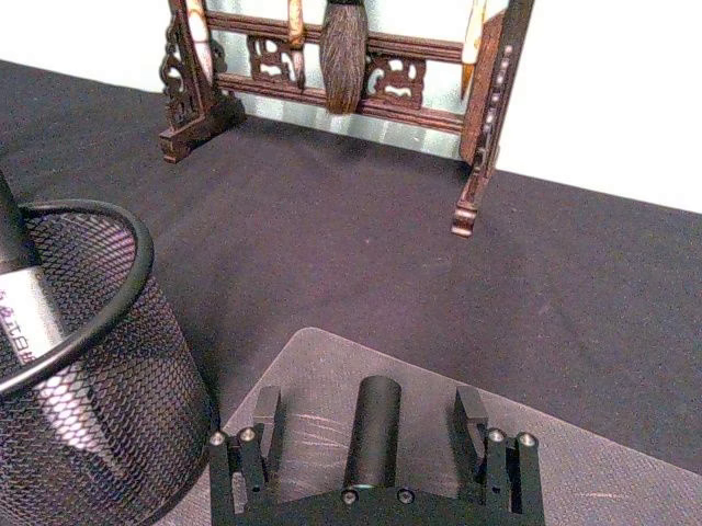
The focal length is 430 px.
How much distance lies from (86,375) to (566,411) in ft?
0.622

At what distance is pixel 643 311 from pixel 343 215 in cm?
19.1

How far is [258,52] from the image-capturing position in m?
0.329

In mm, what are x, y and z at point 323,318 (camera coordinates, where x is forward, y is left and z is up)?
(236, 14, -30)

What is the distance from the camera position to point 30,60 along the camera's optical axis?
1.834 feet

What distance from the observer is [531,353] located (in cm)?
21.7

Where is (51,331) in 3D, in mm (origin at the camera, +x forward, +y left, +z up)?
(140, 98, -22)

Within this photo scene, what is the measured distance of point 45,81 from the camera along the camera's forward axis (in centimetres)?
51.6

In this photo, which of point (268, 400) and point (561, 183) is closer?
point (268, 400)

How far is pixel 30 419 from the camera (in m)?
0.112

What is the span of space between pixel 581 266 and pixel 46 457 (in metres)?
0.276

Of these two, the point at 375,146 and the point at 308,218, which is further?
the point at 375,146

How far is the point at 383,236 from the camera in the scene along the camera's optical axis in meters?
0.290

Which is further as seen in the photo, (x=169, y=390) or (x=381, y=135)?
(x=381, y=135)

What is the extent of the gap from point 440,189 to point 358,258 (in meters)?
0.102

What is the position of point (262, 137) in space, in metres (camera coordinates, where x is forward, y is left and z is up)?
(0.400, 0.080, 0.117)

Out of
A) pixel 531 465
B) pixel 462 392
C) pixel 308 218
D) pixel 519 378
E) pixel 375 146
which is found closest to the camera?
pixel 531 465

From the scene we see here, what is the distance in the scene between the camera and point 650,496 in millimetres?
165

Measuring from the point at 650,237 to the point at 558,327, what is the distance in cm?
11.6

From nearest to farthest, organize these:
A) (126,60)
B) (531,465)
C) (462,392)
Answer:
(531,465) → (462,392) → (126,60)

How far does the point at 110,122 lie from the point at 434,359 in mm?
401

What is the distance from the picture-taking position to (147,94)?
47.9 centimetres

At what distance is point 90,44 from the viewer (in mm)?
488
